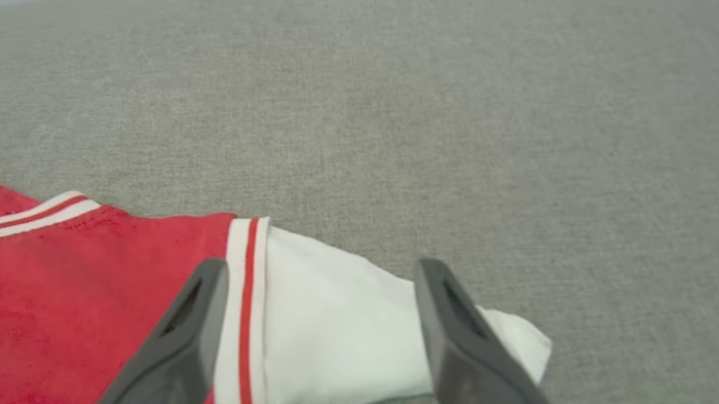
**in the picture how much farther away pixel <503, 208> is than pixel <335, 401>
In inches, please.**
2.4

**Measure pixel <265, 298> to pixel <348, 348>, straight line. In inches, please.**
1.4

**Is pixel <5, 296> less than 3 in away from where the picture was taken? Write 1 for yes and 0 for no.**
0

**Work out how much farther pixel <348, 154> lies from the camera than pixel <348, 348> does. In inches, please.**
3.0

